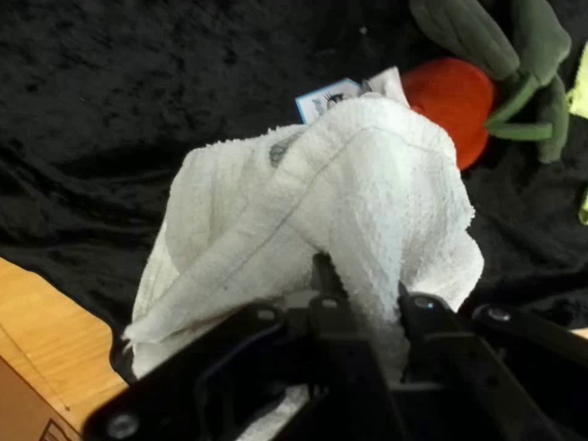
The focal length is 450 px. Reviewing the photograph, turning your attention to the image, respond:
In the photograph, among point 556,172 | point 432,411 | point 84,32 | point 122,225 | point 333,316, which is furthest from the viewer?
point 556,172

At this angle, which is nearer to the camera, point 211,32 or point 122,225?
point 211,32

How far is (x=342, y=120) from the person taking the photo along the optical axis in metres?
0.15

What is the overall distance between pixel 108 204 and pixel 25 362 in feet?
0.53

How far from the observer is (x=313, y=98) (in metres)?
0.32

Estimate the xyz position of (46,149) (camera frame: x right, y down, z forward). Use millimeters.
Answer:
(-176, -51, 312)

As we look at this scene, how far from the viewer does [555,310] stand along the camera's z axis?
399 millimetres

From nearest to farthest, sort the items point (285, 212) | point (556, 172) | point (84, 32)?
point (285, 212)
point (84, 32)
point (556, 172)

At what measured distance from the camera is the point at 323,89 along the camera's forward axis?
322mm

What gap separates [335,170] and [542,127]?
7.59 inches

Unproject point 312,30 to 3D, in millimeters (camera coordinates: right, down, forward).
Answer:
(12, -130, 311)

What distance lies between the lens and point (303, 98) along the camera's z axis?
1.059 ft

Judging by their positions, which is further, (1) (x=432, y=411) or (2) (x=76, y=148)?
(2) (x=76, y=148)

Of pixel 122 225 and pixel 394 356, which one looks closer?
pixel 394 356

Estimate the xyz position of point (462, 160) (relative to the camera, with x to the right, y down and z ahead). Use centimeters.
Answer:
(10.3, -3.7, 28.3)

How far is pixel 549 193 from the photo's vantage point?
36.8 centimetres

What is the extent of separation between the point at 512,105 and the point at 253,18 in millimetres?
174

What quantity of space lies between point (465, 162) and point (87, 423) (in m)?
0.26

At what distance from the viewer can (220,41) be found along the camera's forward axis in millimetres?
306

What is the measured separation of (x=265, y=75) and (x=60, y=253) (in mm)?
204

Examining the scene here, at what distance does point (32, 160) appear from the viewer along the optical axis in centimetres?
31.3

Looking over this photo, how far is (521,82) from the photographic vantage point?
0.916 feet

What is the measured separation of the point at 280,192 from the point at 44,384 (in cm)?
34.0
